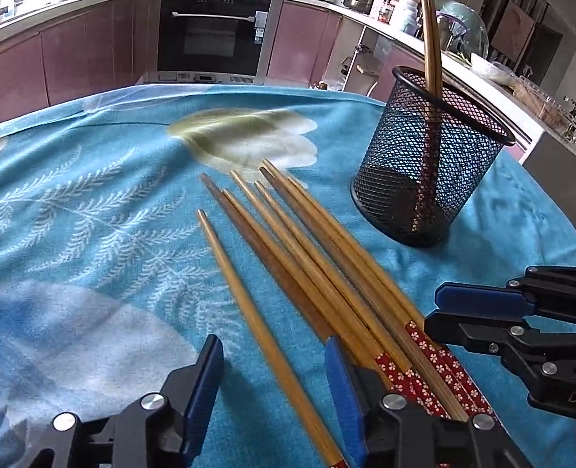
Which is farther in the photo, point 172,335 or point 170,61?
point 170,61

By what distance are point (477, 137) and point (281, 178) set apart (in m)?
0.129

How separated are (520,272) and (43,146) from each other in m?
0.416

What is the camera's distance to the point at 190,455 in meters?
0.060

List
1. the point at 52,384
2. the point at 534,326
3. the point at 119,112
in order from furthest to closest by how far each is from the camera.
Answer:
the point at 119,112
the point at 534,326
the point at 52,384

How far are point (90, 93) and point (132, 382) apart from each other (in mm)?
1476

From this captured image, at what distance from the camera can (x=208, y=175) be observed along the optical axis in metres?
0.199

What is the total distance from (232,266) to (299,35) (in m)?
2.294

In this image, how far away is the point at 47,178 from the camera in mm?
163

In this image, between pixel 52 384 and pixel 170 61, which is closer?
pixel 52 384

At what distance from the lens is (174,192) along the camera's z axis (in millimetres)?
181

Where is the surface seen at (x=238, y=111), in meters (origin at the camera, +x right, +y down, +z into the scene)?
(-0.045, -0.114, 0.269)

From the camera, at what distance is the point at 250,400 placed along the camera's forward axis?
111mm

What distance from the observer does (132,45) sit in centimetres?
149.6

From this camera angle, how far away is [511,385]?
0.137 metres

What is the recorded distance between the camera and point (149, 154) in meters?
0.197

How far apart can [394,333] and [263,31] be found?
2.295m

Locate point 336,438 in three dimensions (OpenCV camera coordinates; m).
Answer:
(0.021, 0.084, 0.106)

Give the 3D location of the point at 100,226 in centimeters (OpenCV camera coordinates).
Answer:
(-10.5, -0.7, 15.1)

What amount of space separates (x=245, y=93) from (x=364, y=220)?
18.0cm

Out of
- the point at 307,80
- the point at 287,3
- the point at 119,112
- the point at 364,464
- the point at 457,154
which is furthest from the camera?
the point at 307,80

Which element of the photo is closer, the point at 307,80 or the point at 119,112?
the point at 119,112

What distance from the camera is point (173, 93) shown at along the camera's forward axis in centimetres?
26.1
